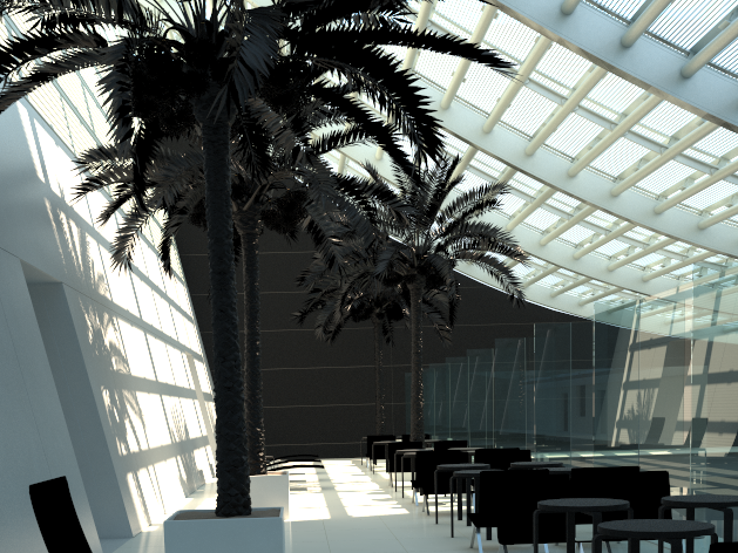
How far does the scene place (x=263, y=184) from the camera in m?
15.0

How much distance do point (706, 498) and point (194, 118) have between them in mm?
5725

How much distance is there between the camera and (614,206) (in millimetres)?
21851

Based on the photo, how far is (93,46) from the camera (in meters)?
9.10

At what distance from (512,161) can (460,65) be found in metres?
3.00

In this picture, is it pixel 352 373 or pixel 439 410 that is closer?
pixel 439 410

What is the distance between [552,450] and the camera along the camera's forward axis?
1425 centimetres

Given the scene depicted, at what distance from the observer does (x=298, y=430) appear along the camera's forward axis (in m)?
33.3

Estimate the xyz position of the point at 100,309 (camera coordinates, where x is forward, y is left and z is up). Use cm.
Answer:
(1512, 392, -47)

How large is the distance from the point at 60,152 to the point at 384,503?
7.28m

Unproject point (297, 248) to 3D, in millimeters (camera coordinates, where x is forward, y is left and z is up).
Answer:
(34099, 2313, 841)

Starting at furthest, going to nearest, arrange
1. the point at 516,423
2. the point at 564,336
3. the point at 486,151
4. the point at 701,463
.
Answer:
the point at 486,151 > the point at 516,423 > the point at 564,336 > the point at 701,463

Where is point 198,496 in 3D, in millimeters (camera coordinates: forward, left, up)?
(18990, 3227, -4073)

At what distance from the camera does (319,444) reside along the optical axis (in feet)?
109

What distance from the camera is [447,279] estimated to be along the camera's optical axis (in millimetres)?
20724

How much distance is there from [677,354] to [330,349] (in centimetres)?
2376

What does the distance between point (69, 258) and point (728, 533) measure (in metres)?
9.48

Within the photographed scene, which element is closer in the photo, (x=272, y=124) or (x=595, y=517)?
(x=595, y=517)

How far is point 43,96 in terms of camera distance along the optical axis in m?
15.7

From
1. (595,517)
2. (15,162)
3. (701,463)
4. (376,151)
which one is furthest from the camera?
(376,151)

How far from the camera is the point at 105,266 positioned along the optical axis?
16831 millimetres

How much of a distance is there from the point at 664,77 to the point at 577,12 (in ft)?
5.04
